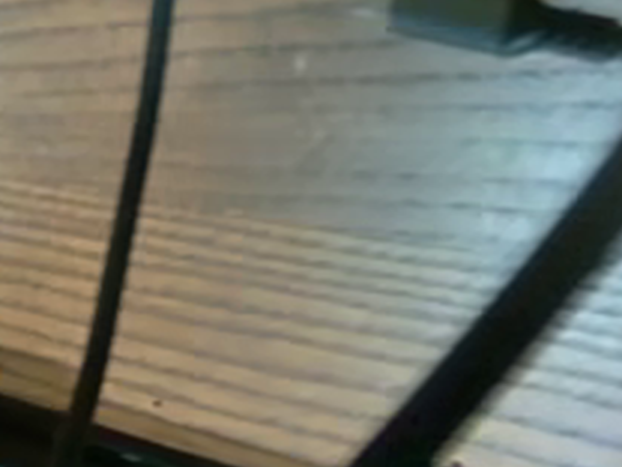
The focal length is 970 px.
1. Tell me the distance between point x=231, y=193 and point x=148, y=127. Report lengths in m. Tell me briefly.
Close to 0.024 m.
2. Would point x=515, y=169 be more than 0.4 m from the camera in this shot? True or false?
false
3. If you measured from the camera, how much farther would point x=136, y=423 be than point x=148, y=127 in m? Tell me briefly.
by 0.065 m
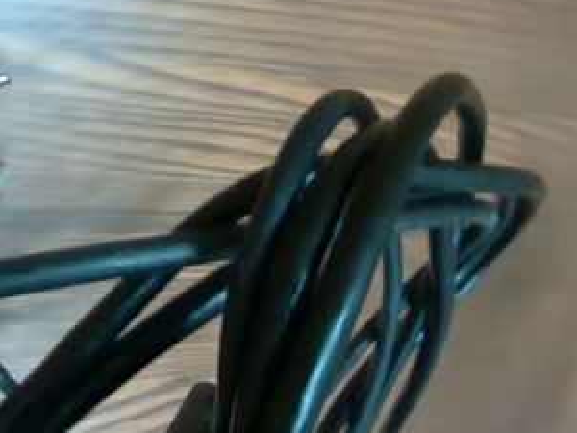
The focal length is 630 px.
4. Tell me the distance between point x=79, y=83 and point x=533, y=122. Report lengths in m. Tell me briefly.
Close to 0.330 m.
5. Would point x=502, y=10 be more than 0.3 m from the camera in this shot? True or false?
true
6. If you measured from the camera, how much farther would point x=533, y=122 be than point x=79, y=83 in m? Tell me briefly.
by 0.193 m
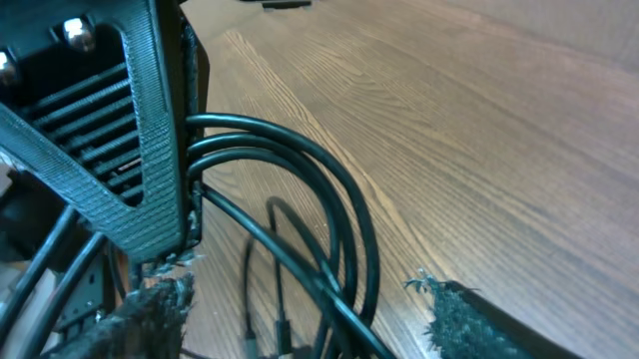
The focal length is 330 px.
7. Tell me the distance between point x=177, y=174 and point x=531, y=272. Report lengths in m. Tell me briefly.
Close to 0.339 m.
8. Would point x=177, y=174 be more than 0.07 m from the camera in this shot? True or false?
true
9. If you measured from the camera, how much farther would point x=337, y=119 be than point x=523, y=154 in m? Tell me briefly.
by 0.133 m
